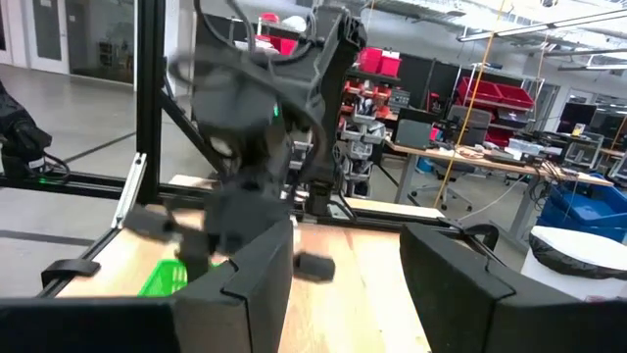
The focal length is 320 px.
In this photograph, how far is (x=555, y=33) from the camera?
15.012 ft

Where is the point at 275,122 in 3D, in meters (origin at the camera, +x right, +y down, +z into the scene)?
(-0.031, -0.045, 0.254)

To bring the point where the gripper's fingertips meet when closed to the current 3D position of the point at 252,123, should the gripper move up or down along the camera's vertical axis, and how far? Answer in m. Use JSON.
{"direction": "up", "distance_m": 0.059}

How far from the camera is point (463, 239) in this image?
0.752 m

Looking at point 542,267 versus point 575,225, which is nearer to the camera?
point 542,267

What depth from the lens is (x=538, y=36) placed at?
186.34 inches

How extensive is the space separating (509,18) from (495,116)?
1.403 metres

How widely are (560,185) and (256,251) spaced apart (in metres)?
3.498

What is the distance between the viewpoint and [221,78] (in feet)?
0.800

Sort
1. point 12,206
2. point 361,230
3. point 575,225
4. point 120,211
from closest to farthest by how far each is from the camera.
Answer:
point 120,211 < point 361,230 < point 12,206 < point 575,225

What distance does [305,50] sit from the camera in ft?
1.268

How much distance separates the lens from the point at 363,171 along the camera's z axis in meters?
2.378

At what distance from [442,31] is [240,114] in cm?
548.7

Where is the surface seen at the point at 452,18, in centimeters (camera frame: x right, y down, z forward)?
(203.8, -238.6, 469.0)

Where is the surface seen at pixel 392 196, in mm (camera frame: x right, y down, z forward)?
(785, 182, 3230)

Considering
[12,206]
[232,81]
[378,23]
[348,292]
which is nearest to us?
[232,81]

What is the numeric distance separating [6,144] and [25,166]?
48 mm

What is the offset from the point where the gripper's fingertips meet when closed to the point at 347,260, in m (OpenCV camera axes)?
(0.049, 0.132, 0.478)

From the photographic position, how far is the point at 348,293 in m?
0.499

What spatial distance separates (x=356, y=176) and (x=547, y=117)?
4.232 metres

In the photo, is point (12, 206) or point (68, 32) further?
point (68, 32)

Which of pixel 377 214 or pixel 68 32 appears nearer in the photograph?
pixel 377 214

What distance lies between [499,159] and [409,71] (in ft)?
8.586

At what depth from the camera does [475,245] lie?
2.365 feet

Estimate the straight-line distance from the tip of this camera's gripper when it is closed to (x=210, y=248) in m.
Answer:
0.190

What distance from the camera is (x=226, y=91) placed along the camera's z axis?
24.0cm

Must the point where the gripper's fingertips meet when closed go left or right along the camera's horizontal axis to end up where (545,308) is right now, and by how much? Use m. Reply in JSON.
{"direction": "right", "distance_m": 0.024}
